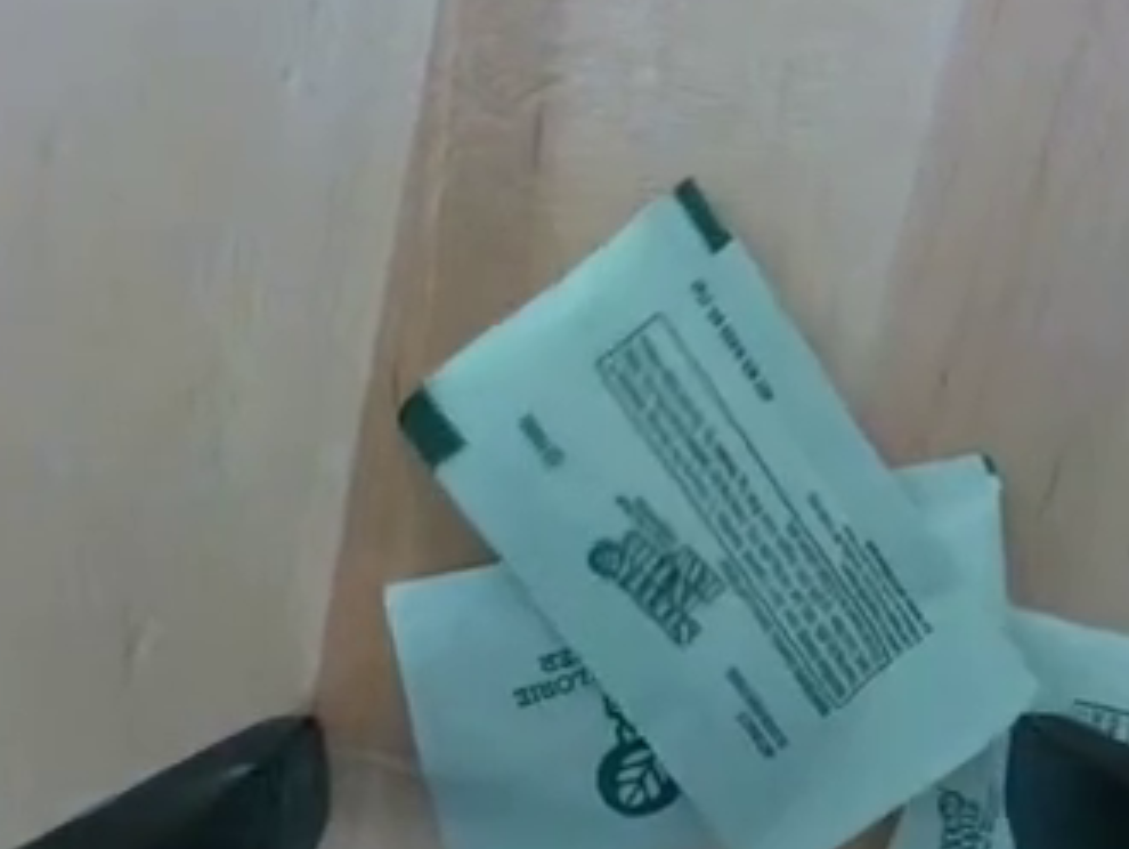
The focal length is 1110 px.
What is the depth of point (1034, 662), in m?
0.116
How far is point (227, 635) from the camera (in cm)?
10.4
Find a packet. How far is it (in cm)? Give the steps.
Position in the image: (709, 528)
Endpoints: (538, 296), (918, 790)
Span in the image = √((918 − 538)² + (790 − 296)²) = 623 px
Real span ≈ 6.3 cm
Distance = focal length × real span / span in the image = 1110 × 6.3 / 623 = 11.2 cm
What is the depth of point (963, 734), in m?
0.113
